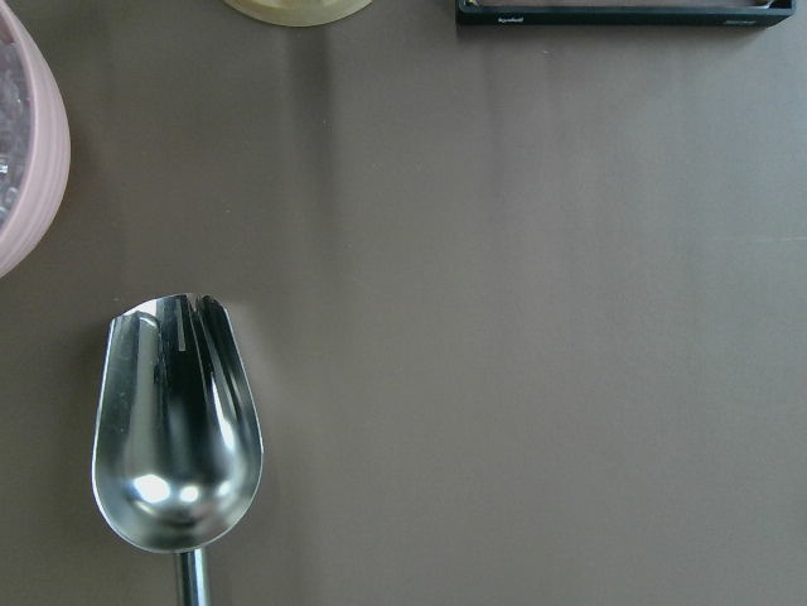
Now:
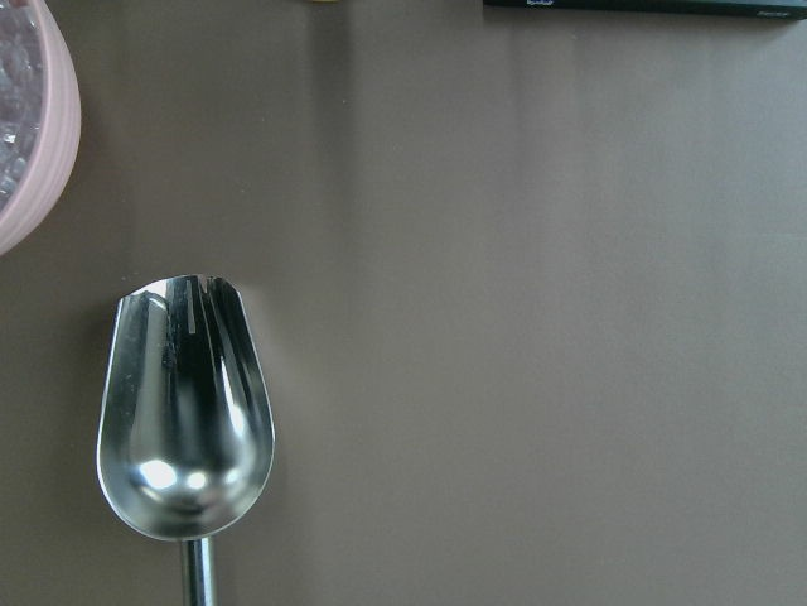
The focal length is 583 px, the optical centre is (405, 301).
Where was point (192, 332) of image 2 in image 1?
[182, 350]
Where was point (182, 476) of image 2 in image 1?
[175, 490]
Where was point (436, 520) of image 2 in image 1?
[426, 527]
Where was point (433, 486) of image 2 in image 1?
[422, 494]
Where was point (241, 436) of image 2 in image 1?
[232, 449]
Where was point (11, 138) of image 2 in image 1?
[4, 168]
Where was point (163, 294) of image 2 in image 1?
[154, 313]
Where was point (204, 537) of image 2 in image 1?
[197, 548]
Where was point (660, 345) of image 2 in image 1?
[641, 349]
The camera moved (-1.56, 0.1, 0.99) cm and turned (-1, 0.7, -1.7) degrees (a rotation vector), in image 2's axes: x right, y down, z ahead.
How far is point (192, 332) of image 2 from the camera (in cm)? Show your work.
Same point in image 1: (182, 350)
Lens distortion: small
Without the rotation = (182, 350) rotated by (1, -0.7, 1.7) degrees = (173, 333)
Disparity in x = 173 − 192 = -19 px
Pixels from centre = 173 − 405 = -232 px
Depth = (focal length × move right − pixels from centre × move ahead) ÷ disparity = (583 × (-1.56) − (-232) × 0.99) ÷ (-19) = (-909.48 − (-229.68)) ÷ (-19) = -679.8 ÷ (-19) = 35.8 cm
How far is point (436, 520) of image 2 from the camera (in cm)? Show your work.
Same point in image 1: (426, 527)
Lens distortion: small
Without the rotation = (426, 527) rotated by (1, -0.7, 1.7) degrees = (412, 516)
Disparity in x = 412 − 436 = -24 px
Pixels from centre = 412 − 405 = 7 px
Depth = (focal length × move right − pixels from centre × move ahead) ÷ disparity = (583 × (-1.56) − 7 × 0.99) ÷ (-24) = (-909.48 − 6.93) ÷ (-24) = -916.41 ÷ (-24) = 38.2 cm
